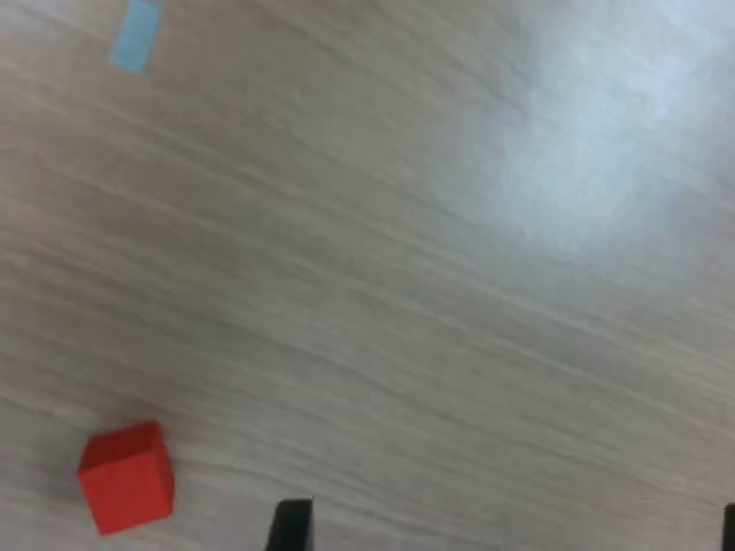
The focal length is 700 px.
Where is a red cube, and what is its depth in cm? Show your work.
Location: (126, 473)
Endpoints: (113, 431), (140, 524)
Size in pixels = √((140 - 113)² + (524 - 431)²) = 97 px
Actual size ≈ 3.4 cm
Depth = focal length × actual size / size in pixels = 700 × 3.4 / 97 = 24.5 cm
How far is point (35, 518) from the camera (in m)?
0.259
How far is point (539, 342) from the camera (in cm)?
29.2
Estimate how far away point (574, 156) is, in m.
0.276
